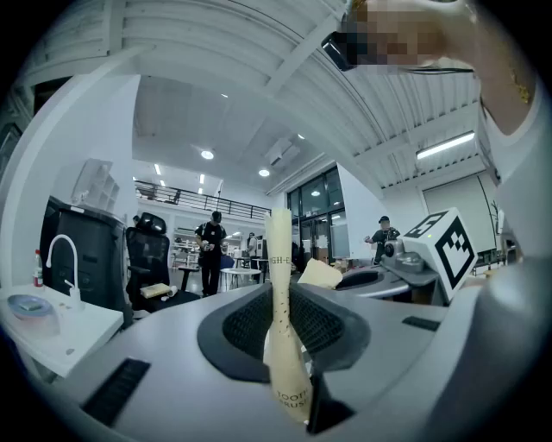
- Is the cream toothbrush packet located at column 277, row 250 nearer the camera than the spot at column 222, row 154, or is it the reverse?
= cream toothbrush packet located at column 277, row 250
- What's the camera depth reading for the spot at column 264, row 118, in m?
= 4.0
- Guess how far the spot at column 394, row 175 is from the lens. (in m)
= 2.4
- Depth of the spot at column 208, row 110 from the viewer, in m?
= 3.5
